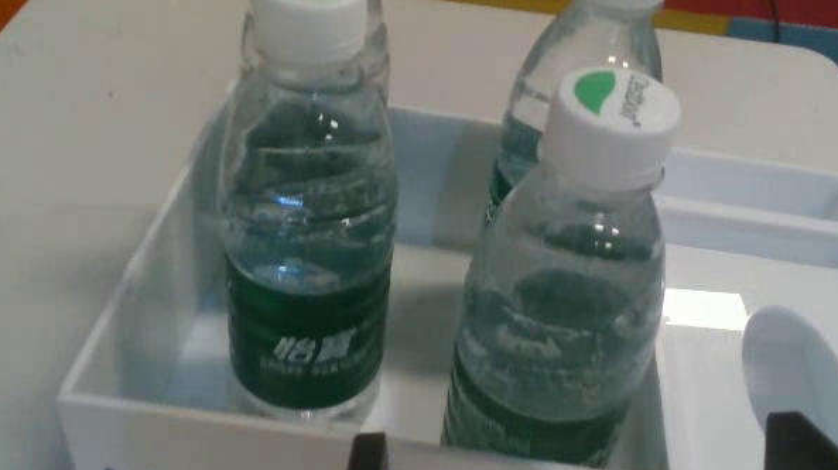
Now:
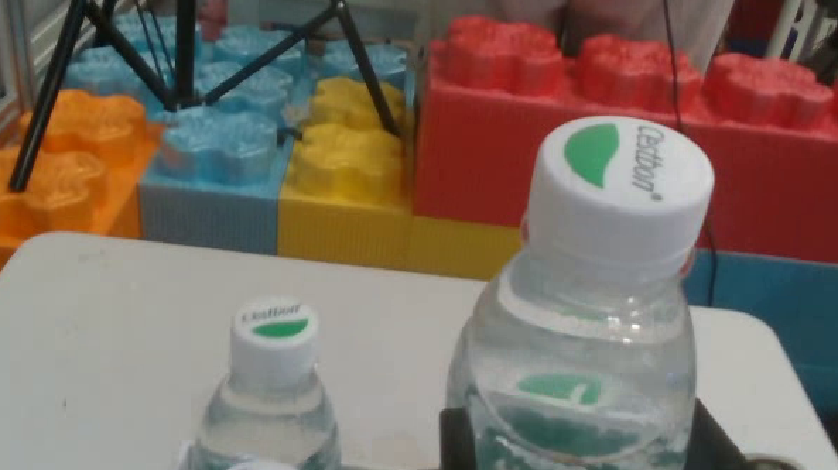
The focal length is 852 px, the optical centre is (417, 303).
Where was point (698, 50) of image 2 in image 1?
out of view
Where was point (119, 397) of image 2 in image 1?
[163, 93]
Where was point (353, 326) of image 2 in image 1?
[398, 46]
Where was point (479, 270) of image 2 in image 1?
hidden
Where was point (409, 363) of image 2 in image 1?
[455, 79]
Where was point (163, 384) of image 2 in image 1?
[206, 85]
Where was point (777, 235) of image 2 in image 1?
out of view
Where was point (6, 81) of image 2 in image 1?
out of view
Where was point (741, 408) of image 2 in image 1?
[801, 127]
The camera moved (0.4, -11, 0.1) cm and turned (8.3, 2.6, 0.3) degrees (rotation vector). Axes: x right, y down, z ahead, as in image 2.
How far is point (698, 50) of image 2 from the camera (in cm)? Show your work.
In image 1: out of view, so can't triangulate
Estimated depth ≈ 105.5 cm
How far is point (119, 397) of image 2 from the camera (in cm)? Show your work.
In image 1: (163, 93)
Lens distortion: small
Corrected for the turn = (163, 93) rotated by (-8.3, -2.6, -0.3) degrees = (126, 220)
Disparity in y = 220 - 397 = -177 px
Pixels from centre = 220 - 303 = -83 px
Depth = (focal length × move down - pixels from centre × move ahead) / disparity = (852 × (-11) - (-83) × 0.1) / (-177) = (-9372 - (-8.3)) / (-177) = -9363.7 / (-177) = 52.9 cm
